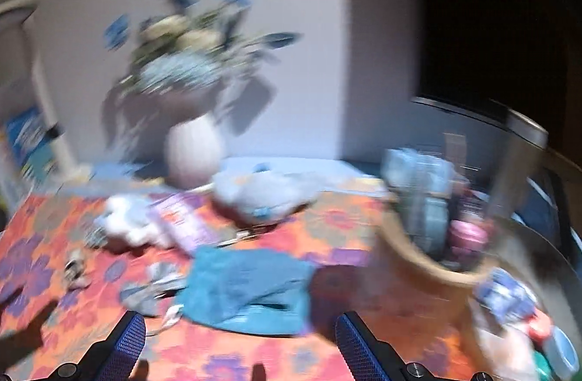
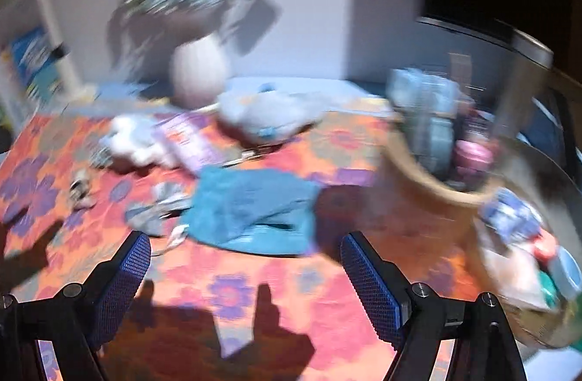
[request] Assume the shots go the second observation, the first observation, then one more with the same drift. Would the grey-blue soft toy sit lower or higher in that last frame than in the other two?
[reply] lower
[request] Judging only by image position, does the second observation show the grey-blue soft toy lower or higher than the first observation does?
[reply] higher
